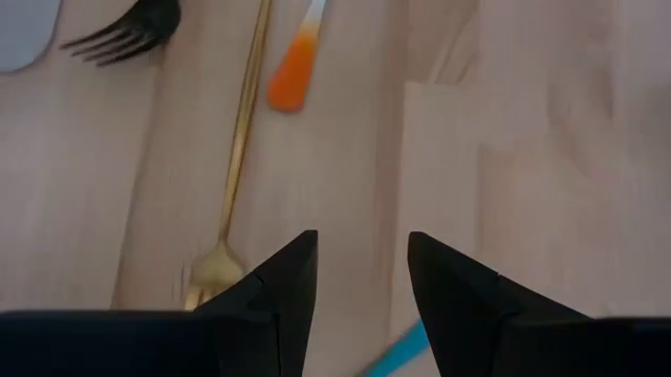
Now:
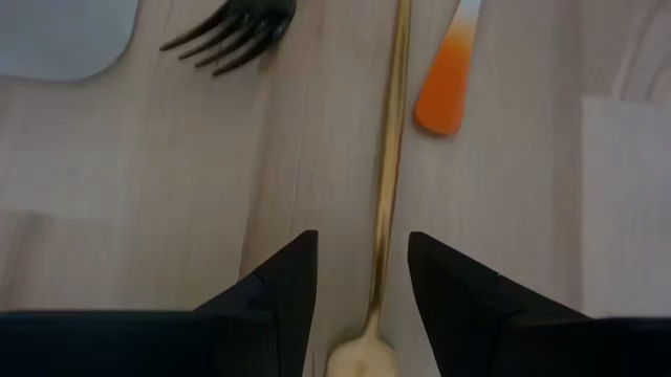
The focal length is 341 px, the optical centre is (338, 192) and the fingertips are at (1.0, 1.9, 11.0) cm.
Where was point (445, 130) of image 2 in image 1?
[291, 108]
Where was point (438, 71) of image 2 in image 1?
[288, 61]
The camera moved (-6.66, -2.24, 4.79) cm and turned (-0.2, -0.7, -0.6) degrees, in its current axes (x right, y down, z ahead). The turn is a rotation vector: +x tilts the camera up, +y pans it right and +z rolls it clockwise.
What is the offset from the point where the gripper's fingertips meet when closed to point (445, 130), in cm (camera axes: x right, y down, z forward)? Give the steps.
In image 1: (291, 108)
Lens distortion: small
With the camera's turn undone = (291, 108) rotated by (0.2, 0.7, 0.6) degrees = (296, 106)
Parallax in x = 296 - 445 = -149 px
Pixels from centre = 296 - 338 = -42 px
Depth = (focal length * move right - pixels from centre * move ahead) / parallax = (341 * (-6.66) - (-42) * 4.79) / (-149) = (-2271.06 - (-201.18)) / (-149) = -2069.88 / (-149) = 13.9 cm
Right of the camera = (x - centre x) * depth / focal length = (445 - 338) * 13.9 / 341 = 4.4 cm
Down from the camera = (y - centre y) * depth / focal length = (130 - 192) * 13.9 / 341 = -2.5 cm
From the fingertips = (right, down, depth) - fingertips = (4.4, -2.5, 13.9) - (1.0, 1.9, 11.0) = (3.4, -4.4, 2.9) cm
Would the fingertips close on that exact spot? no
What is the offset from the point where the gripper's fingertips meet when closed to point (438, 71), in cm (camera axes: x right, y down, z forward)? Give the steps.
In image 1: (288, 61)
Lens distortion: small
With the camera's turn undone = (288, 61) rotated by (0.2, 0.7, 0.6) degrees = (294, 59)
Parallax in x = 294 - 438 = -144 px
Pixels from centre = 294 - 338 = -44 px
Depth = (focal length * move right - pixels from centre * move ahead) / parallax = (341 * (-6.66) - (-44) * 4.79) / (-144) = (-2271.06 - (-210.76)) / (-144) = -2060.3 / (-144) = 14.3 cm
Right of the camera = (x - centre x) * depth / focal length = (438 - 338) * 14.3 / 341 = 4.2 cm
Down from the camera = (y - centre y) * depth / focal length = (71 - 192) * 14.3 / 341 = -5.1 cm
From the fingertips = (right, down, depth) - fingertips = (4.2, -5.1, 14.3) - (1.0, 1.9, 11.0) = (3.2, -7.0, 3.3) cm
Would the fingertips close on that exact spot? no
